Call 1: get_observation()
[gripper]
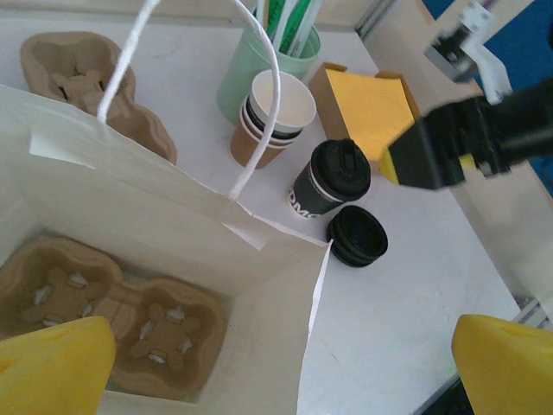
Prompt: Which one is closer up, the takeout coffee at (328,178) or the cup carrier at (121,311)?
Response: The cup carrier

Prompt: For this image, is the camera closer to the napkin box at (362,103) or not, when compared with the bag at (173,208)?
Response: No

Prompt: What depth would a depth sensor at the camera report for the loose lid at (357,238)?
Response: Around 503mm

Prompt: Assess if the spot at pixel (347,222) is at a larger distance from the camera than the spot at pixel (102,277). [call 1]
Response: Yes

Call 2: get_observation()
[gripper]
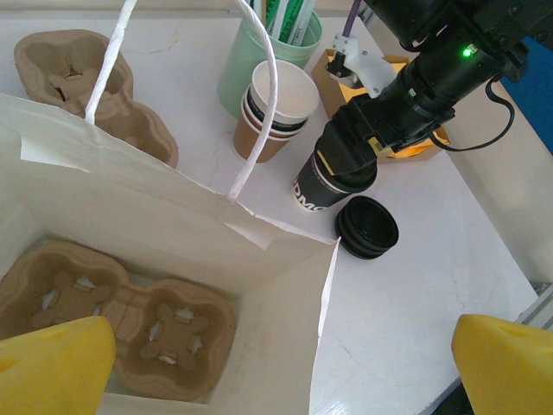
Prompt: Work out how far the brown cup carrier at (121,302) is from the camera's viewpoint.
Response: Around 334mm

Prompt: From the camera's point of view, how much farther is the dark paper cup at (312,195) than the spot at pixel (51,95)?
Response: Around 106mm

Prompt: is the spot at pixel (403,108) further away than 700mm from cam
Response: No

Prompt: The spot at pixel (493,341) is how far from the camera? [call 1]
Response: Around 78mm

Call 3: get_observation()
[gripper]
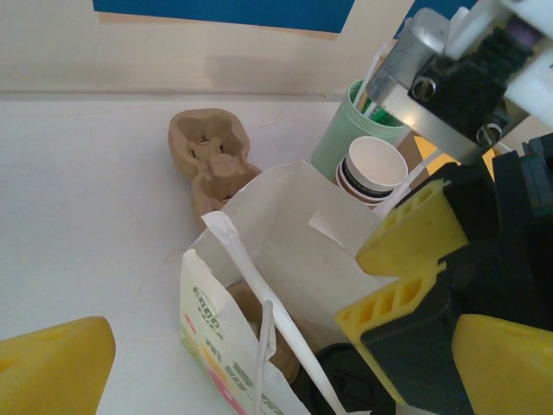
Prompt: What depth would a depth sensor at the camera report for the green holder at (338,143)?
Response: Around 530mm

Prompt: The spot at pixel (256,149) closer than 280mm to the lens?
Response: No

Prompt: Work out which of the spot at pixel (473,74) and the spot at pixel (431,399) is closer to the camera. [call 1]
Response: The spot at pixel (473,74)

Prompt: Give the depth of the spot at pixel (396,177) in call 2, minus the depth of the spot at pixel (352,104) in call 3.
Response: 136mm

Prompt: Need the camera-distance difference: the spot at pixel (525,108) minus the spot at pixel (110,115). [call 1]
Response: Around -137mm

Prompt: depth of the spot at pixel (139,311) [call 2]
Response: Around 336mm

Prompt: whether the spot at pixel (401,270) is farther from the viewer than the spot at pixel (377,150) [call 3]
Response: No

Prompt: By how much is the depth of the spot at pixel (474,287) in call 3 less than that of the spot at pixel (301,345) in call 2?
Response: 89mm

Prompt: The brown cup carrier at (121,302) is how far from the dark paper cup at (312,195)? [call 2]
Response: Around 267mm

